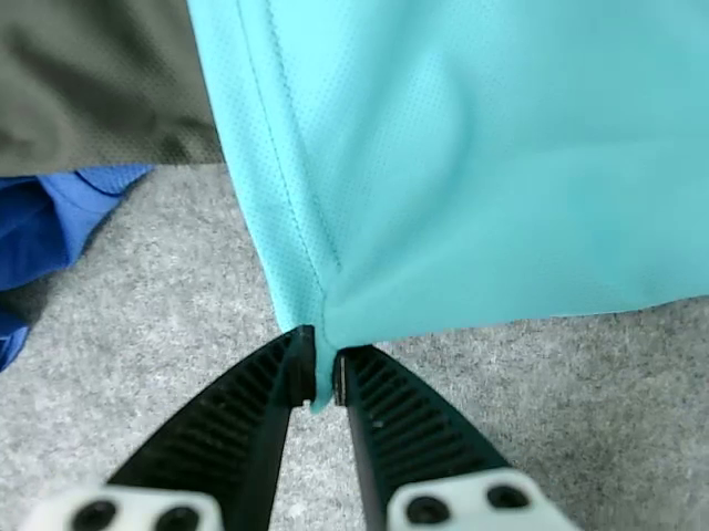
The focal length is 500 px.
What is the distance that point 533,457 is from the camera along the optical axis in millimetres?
173

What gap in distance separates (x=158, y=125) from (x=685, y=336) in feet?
0.567

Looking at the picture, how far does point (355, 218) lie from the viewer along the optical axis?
143mm

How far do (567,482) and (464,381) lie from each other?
0.053 meters

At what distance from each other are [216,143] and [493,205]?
0.079 meters

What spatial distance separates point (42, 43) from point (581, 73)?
0.143m

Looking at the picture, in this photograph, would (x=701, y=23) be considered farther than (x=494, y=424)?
No

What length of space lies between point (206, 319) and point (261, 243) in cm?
4.0

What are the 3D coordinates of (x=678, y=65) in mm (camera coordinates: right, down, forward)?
(92, -53, 138)

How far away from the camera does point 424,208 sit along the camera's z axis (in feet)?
0.469

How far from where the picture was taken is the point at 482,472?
3.16 inches

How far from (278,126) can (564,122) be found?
7.9cm

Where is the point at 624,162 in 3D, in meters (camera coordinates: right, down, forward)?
(0.079, -0.027, 0.143)

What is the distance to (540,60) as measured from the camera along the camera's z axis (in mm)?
138

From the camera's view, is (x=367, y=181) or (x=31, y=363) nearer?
(x=367, y=181)

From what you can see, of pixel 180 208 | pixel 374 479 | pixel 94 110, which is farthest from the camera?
pixel 180 208

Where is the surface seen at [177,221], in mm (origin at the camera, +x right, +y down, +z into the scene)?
(-52, -12, 159)

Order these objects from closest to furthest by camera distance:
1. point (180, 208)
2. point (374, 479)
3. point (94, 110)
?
point (374, 479)
point (94, 110)
point (180, 208)

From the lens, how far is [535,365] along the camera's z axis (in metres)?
0.166

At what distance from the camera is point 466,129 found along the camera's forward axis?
0.140 meters

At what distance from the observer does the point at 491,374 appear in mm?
167

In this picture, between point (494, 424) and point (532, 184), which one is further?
point (494, 424)

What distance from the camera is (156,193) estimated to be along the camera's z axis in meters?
0.156
